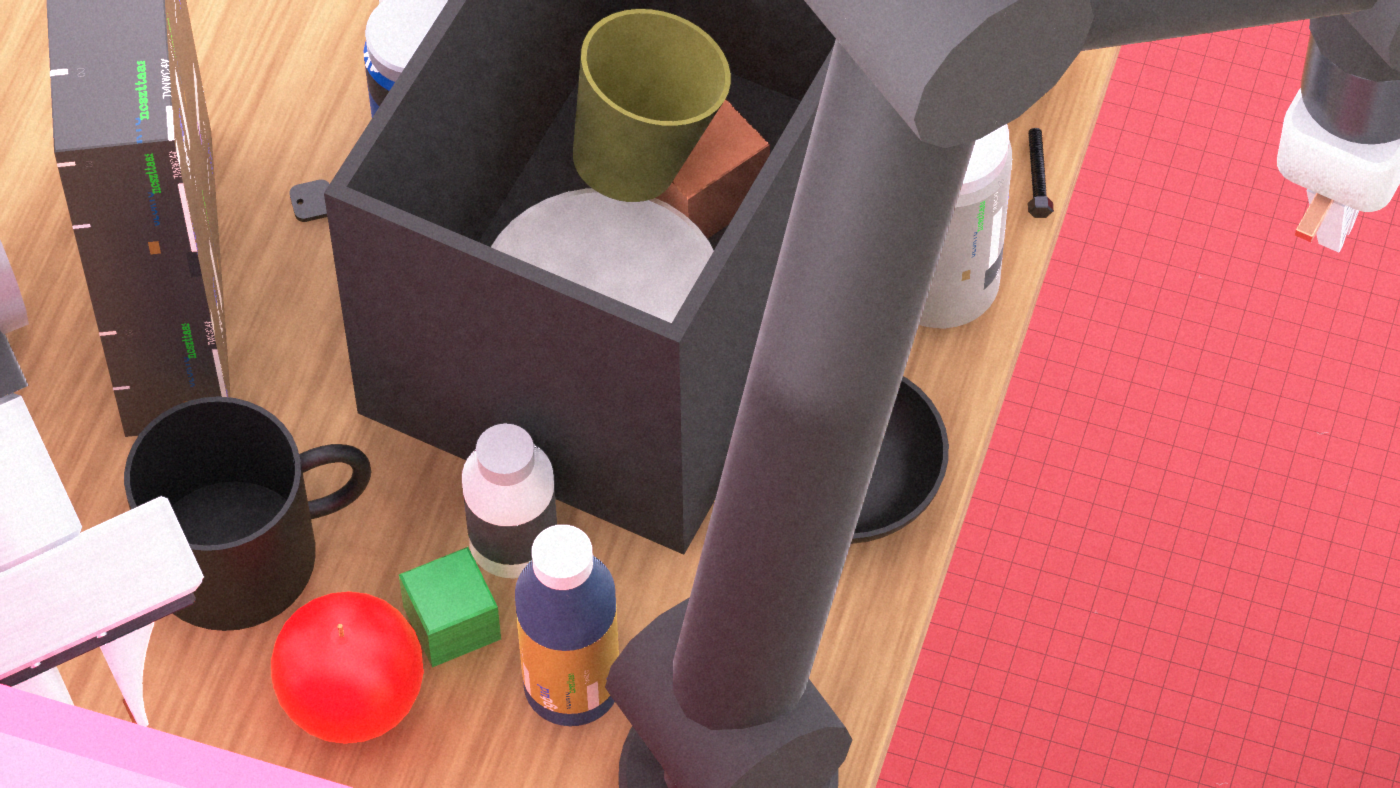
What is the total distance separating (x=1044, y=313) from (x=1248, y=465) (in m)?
0.19

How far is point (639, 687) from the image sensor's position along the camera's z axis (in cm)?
209.4

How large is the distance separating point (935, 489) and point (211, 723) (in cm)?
40.2

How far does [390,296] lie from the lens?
7.176 feet

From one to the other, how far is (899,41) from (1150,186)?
1.59 meters

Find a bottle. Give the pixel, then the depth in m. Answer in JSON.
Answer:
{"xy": [507, 499], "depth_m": 2.202}

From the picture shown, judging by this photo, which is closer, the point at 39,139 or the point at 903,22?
the point at 903,22

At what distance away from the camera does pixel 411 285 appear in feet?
7.11

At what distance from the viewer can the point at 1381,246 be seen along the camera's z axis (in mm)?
3175

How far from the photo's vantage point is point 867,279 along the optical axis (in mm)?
1776

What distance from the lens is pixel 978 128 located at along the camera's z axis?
168.4 cm

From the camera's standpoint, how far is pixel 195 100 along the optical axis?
7.513 ft

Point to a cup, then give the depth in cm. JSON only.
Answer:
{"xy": [644, 101], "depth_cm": 232.6}

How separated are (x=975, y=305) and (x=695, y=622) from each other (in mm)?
373

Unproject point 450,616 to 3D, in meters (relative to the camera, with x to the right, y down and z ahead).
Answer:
(-0.130, 0.116, 2.210)

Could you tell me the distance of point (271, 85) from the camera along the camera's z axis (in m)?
2.43

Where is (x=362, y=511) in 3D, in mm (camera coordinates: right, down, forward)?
(-183, 64, 2287)

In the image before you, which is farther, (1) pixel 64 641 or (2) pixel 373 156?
(2) pixel 373 156

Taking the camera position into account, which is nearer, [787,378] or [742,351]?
[787,378]
